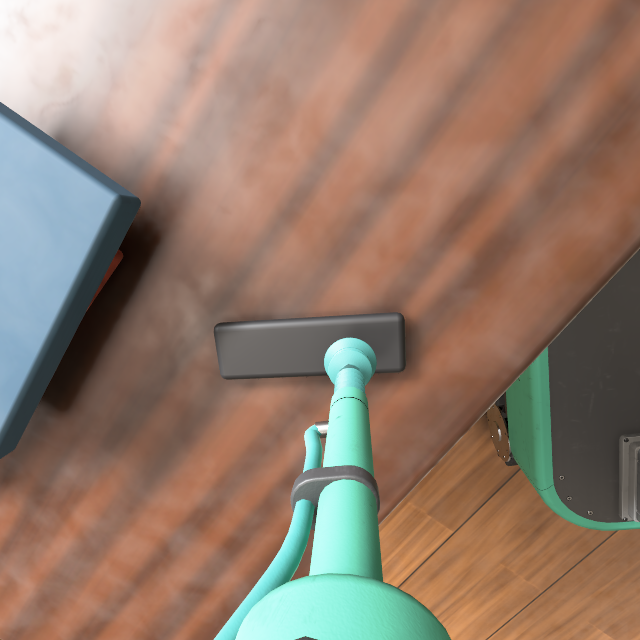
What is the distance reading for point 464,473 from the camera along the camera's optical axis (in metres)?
0.85

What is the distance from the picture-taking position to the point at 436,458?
0.945ft

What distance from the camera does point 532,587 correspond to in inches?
35.74

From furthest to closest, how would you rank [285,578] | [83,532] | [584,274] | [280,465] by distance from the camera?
[83,532], [280,465], [584,274], [285,578]

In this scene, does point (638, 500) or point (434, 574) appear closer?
point (638, 500)

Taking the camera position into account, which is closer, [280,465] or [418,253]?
[418,253]

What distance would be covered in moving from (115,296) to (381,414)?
0.734 feet

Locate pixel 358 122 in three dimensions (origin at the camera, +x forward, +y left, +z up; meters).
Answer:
(0.234, -0.025, 0.127)

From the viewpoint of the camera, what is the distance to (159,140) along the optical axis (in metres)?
0.25

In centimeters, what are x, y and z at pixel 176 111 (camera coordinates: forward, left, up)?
(24.3, 9.6, 13.9)

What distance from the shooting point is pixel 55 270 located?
21.3 centimetres

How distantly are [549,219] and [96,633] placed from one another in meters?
0.55

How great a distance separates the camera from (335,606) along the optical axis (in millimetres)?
61

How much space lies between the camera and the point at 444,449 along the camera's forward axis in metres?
0.29

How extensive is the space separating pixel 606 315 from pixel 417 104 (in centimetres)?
42.9

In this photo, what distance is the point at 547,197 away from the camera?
0.771 feet

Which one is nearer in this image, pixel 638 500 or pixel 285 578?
pixel 285 578

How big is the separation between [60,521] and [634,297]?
27.57 inches

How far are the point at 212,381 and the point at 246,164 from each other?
164 millimetres

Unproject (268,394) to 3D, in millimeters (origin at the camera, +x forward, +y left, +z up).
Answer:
(287, 41, -59)

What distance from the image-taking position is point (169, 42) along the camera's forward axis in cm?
23.3

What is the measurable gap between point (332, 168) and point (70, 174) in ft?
0.50

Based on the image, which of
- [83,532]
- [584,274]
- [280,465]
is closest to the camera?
[584,274]
